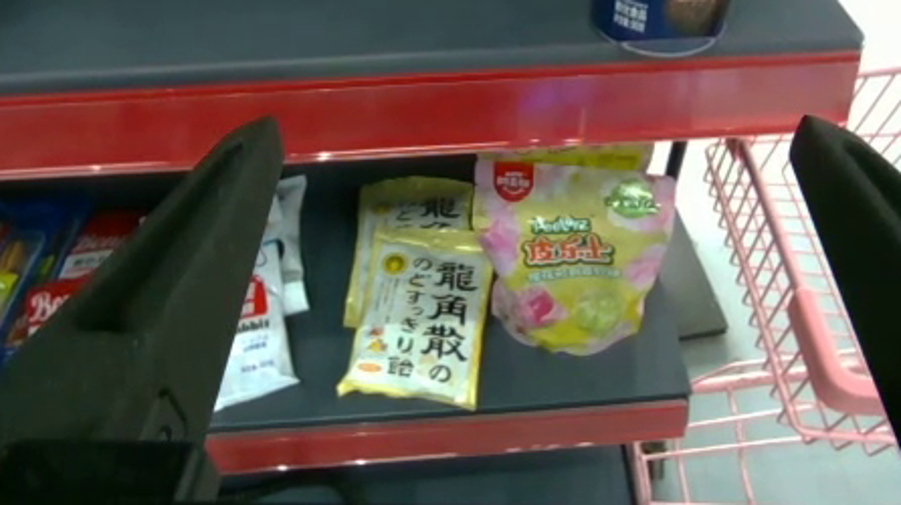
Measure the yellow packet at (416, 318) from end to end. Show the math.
Actual span ≈ 17.5 cm
Edge pixels: (406, 397), (428, 230)
Apparent span = √((428 − 406)² + (397 − 230)²) = 168 px
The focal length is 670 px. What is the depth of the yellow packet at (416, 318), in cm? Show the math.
Depth = focal length × actual span / apparent span = 670 × 17.5 / 168 = 69.8 cm
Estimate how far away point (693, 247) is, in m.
1.245
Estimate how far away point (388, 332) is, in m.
0.656
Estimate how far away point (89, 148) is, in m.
0.310
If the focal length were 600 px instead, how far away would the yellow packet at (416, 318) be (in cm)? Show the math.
Depth = focal length × actual span / apparent span = 600 × 17.5 / 168 = 62.5 cm
